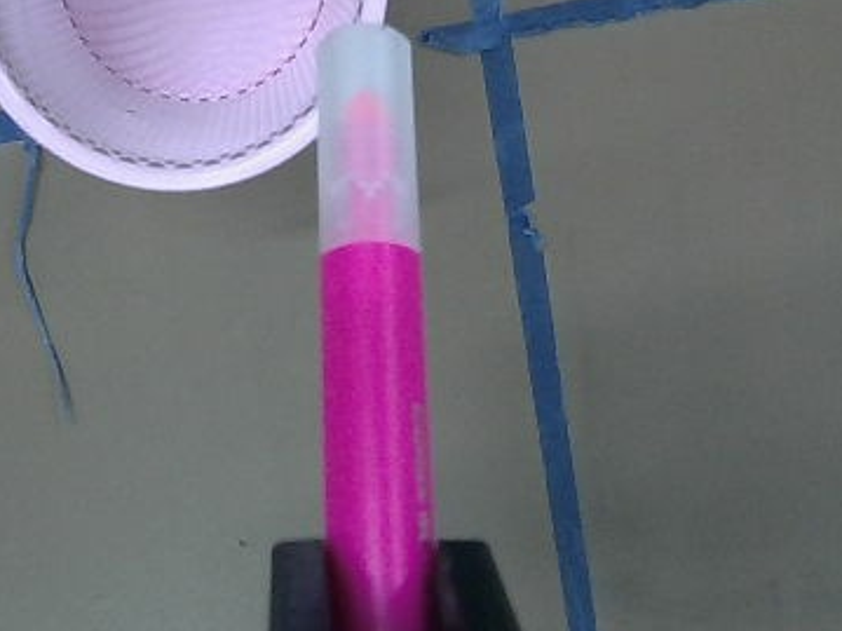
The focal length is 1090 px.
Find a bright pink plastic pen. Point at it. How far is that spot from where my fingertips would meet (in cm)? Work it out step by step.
Where the fingertips would meet: pixel (380, 611), depth: about 16.0 cm
Bright pink plastic pen: pixel (371, 362), depth: about 15.7 cm
Ahead = object depth - fingertip depth = 15.7 - 16.0 = -0.3 cm
Right of the fingertips: about -0.2 cm
Down from the fingertips: about -3.7 cm
Total distance = sqrt(ahead^2 + right^2 + down^2) = sqrt((-0.3)^2 + (-0.2)^2 + (-3.7)^2) = 3.7 cm
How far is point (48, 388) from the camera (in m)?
0.350
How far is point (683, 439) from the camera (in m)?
0.364
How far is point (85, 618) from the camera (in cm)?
37.1
